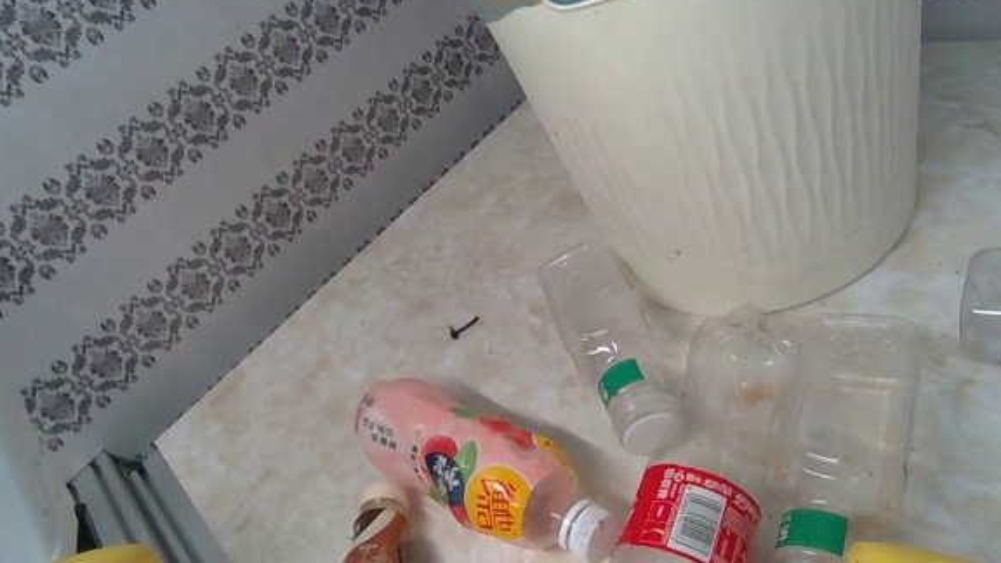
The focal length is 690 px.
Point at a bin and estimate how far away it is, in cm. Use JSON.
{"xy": [758, 124], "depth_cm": 35.3}
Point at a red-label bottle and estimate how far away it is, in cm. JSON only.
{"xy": [687, 537], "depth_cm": 31.6}
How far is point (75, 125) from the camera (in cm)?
62.5
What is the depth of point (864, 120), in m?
0.369
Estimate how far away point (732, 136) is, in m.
0.359
